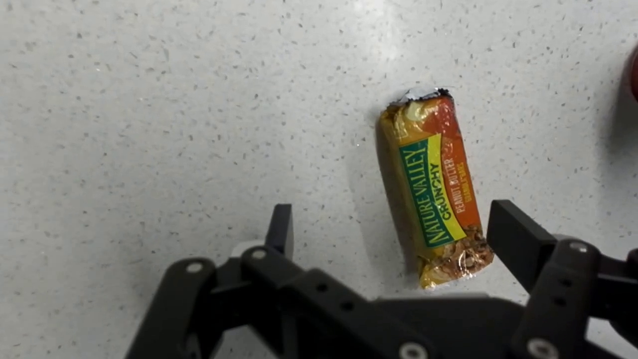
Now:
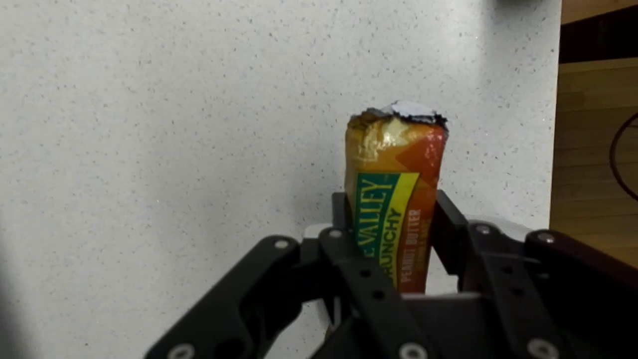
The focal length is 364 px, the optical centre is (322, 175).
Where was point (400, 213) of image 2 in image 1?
moved
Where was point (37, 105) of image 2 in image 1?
out of view
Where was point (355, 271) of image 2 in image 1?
on the gripper
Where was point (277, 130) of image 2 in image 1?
hidden
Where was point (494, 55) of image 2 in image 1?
[613, 185]
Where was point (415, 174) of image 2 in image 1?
moved
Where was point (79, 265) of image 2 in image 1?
out of view
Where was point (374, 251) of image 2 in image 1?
moved
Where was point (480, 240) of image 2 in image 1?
on the gripper
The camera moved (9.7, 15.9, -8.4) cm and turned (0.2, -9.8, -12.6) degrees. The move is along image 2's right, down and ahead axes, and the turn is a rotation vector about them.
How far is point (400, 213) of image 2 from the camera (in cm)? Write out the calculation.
In image 1: it moved, so can't triangulate
Depth ≈ 14.4 cm
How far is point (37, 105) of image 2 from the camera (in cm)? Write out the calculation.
In image 1: out of view, so can't triangulate
Depth ≈ 34.7 cm
